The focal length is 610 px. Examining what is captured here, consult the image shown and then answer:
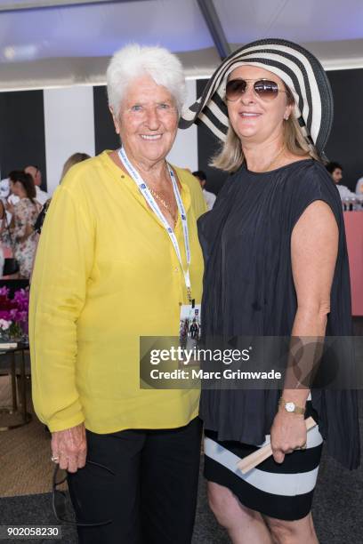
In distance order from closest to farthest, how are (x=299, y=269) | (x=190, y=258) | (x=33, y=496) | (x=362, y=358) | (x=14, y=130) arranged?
(x=299, y=269) < (x=190, y=258) < (x=33, y=496) < (x=362, y=358) < (x=14, y=130)

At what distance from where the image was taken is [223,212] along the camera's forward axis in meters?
1.64

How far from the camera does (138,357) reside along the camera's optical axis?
159 centimetres

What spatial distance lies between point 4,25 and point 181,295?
8581mm

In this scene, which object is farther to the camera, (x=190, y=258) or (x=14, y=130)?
(x=14, y=130)

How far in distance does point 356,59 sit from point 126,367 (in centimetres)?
930

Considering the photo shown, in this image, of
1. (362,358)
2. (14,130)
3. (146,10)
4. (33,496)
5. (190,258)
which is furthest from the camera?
(14,130)

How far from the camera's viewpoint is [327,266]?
1.38m

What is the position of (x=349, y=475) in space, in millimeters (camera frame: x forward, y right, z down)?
(2955, 817, 991)

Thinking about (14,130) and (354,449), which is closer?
(354,449)

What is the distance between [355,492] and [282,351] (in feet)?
5.30

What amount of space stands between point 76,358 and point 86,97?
9103 mm

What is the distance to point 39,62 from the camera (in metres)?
9.98

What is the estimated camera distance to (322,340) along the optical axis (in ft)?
4.74

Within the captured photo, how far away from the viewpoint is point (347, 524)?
2.50 m

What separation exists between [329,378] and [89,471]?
67cm

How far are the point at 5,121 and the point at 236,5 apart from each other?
4569 mm

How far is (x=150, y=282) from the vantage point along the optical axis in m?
1.56

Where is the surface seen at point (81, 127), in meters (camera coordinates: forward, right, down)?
(10.12, -1.67, -2.41)

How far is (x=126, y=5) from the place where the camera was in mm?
8359

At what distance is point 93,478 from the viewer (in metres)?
1.60

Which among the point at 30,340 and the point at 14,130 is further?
the point at 14,130

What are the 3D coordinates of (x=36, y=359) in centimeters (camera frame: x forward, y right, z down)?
(155, -37, 22)
